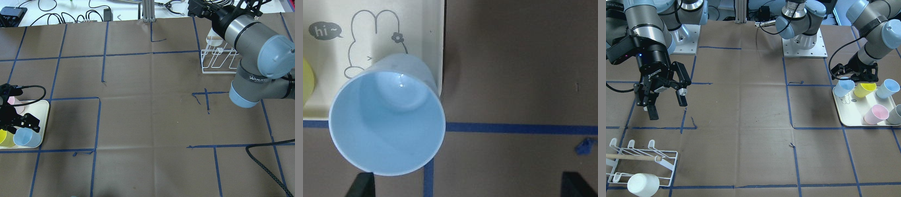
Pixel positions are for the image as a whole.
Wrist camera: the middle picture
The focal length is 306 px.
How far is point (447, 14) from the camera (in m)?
0.265
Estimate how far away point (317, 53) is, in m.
0.271
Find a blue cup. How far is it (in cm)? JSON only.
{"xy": [387, 120], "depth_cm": 26.2}
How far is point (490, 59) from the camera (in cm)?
27.8
